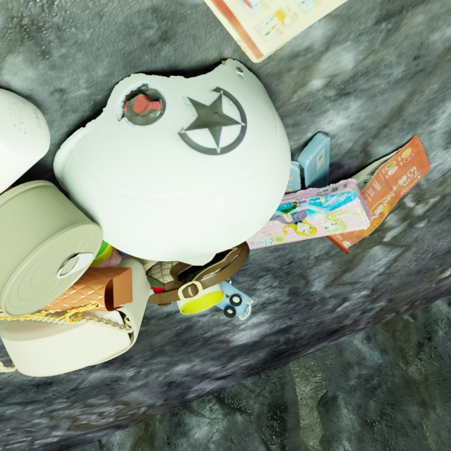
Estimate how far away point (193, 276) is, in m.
0.811
